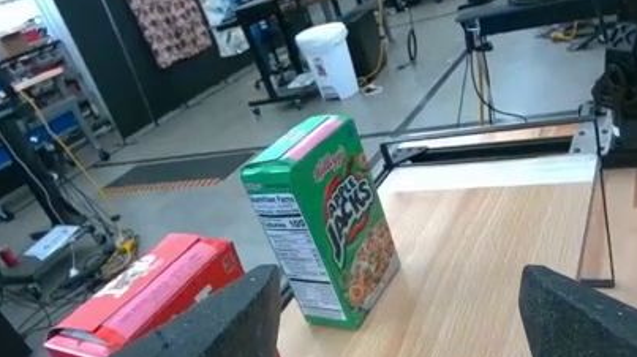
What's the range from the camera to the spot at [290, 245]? Approximately 31 centimeters.
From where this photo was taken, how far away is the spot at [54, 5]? Approximately 482 centimeters.
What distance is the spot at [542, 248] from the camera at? Approximately 33 centimeters.
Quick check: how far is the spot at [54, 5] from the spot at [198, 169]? Approximately 229 centimeters.
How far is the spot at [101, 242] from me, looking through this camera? Approximately 322 centimeters.
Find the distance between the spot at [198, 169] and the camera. Approximately 391 centimeters.
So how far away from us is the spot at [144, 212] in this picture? Approximately 350 centimeters.
